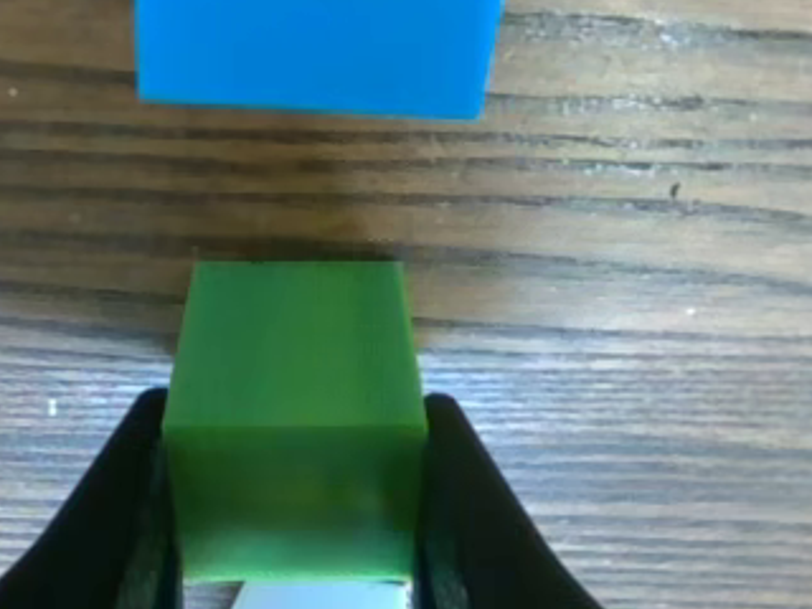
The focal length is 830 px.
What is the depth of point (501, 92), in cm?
9.2
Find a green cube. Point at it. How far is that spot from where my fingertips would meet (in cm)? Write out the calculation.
Where the fingertips would meet: pixel (311, 439), depth ≈ 9.9 cm
Green cube: pixel (293, 404), depth ≈ 8.3 cm
Ahead = object depth − fingertip depth = 8.3 − 9.9 = -1.6 cm
Right of the fingertips ≈ -0.2 cm
Down from the fingertips ≈ -0.9 cm
Straight-line distance = √(ahead² + right² + down²) = √((-1.6)² + (-0.2)² + (-0.9)²) = 1.8 cm
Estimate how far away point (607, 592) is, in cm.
13.8
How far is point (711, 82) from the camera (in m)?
0.091
